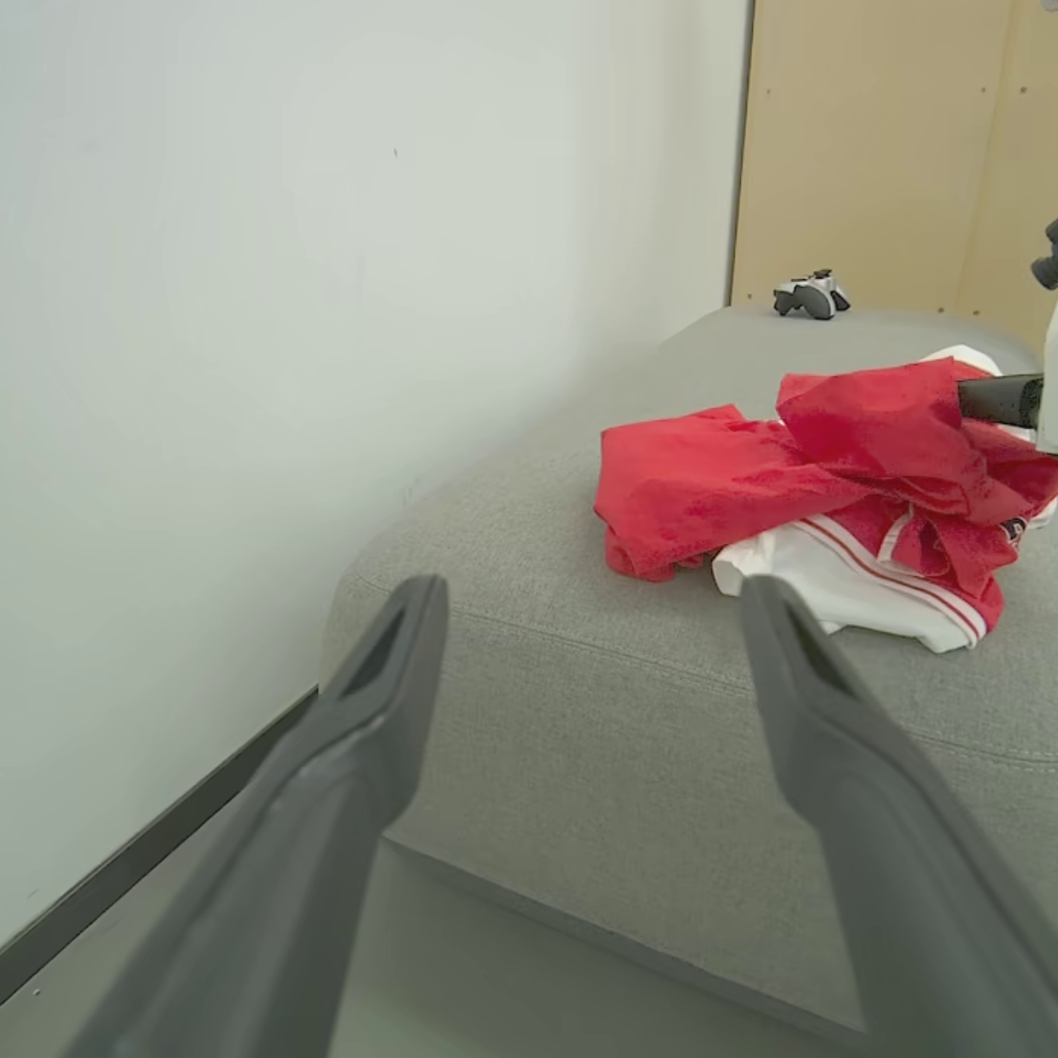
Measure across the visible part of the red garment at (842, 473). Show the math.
Physical span ~ 29.4 cm
Opposite edges: (602, 445), (1052, 499)
Span in pixels = sqrt((1052 - 602)**2 + (499 - 445)**2) = 453 px
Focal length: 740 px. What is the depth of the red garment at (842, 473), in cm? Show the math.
Depth = focal length * physical span / span in pixels = 740 * 29.4 / 453 = 48.0 cm
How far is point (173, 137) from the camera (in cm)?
61.3
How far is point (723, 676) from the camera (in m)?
0.453
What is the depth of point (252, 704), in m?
0.836
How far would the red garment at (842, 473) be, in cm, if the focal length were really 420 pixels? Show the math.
Depth = focal length * physical span / span in pixels = 420 * 29.4 / 453 = 27.3 cm
